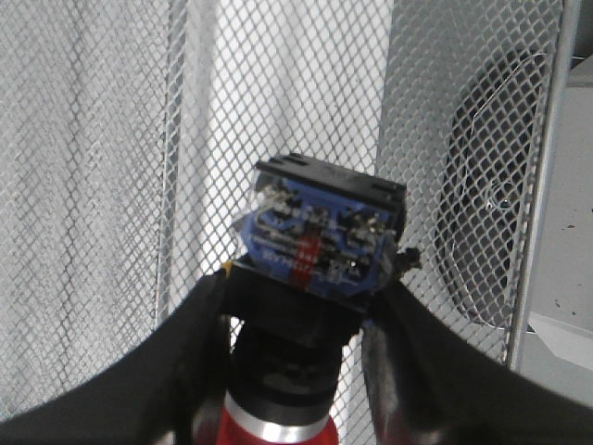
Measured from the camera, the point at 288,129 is 23.6 cm away.
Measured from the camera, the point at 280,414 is 10.6 cm away.
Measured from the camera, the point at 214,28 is 23.1 cm away.
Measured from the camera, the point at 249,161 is 23.9 cm away.
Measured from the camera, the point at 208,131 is 23.8 cm away.
